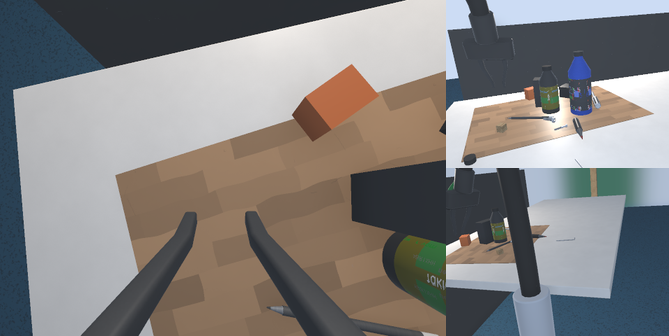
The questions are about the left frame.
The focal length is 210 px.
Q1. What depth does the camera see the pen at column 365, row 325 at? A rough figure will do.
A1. Maybe 18 cm.

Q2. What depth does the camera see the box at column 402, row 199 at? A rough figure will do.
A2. Maybe 14 cm.

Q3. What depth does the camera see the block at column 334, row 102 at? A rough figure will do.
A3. Maybe 17 cm.

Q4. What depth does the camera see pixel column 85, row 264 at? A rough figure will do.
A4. Maybe 21 cm.

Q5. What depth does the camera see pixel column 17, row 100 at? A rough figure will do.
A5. Maybe 24 cm.

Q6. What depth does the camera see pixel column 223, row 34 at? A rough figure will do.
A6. Maybe 45 cm.

